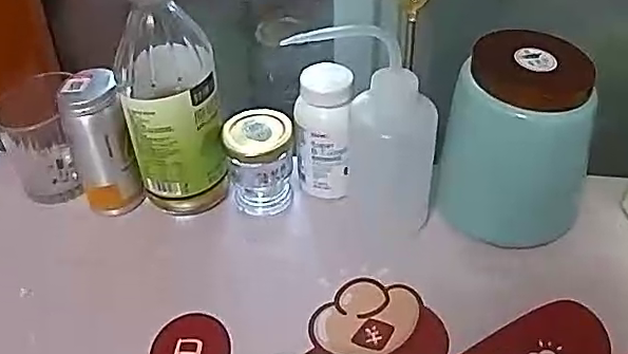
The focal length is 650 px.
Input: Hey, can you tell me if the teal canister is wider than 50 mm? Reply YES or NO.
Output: YES
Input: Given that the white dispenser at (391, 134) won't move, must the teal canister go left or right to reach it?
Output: left
